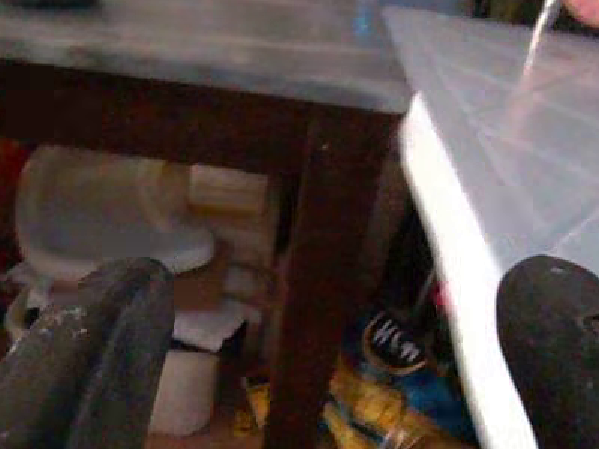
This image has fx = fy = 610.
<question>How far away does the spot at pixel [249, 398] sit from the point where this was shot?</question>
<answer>about 0.986 m</answer>
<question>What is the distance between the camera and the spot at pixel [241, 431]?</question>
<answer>about 0.997 m</answer>
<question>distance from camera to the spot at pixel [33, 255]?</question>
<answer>about 0.874 m</answer>
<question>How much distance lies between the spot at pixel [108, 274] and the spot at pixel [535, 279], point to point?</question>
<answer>about 0.065 m</answer>
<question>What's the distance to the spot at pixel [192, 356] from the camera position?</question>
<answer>about 0.869 m</answer>
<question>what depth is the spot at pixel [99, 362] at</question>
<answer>about 0.068 m</answer>
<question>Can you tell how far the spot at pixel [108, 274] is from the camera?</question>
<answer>about 0.088 m</answer>
